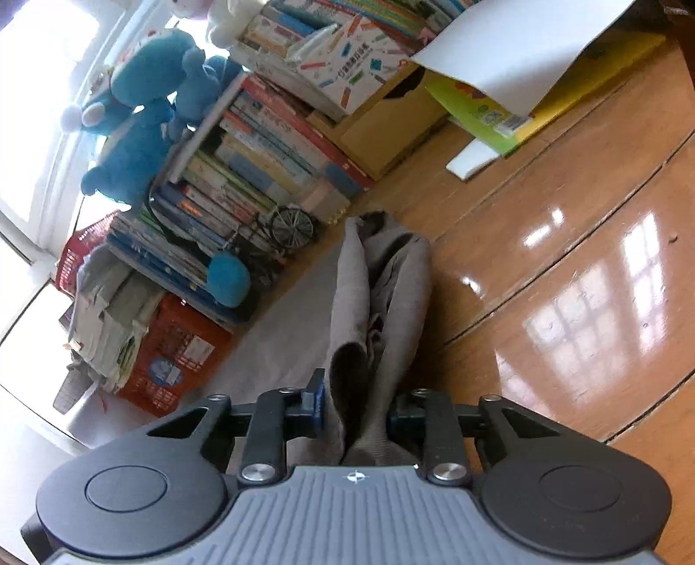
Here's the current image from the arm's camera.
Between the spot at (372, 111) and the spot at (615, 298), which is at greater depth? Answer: the spot at (372, 111)
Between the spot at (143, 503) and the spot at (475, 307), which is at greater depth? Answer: the spot at (475, 307)
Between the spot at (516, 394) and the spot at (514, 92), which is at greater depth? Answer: the spot at (514, 92)
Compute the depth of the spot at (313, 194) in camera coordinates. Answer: approximately 42.8cm
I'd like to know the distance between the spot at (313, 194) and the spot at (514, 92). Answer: approximately 29.0cm
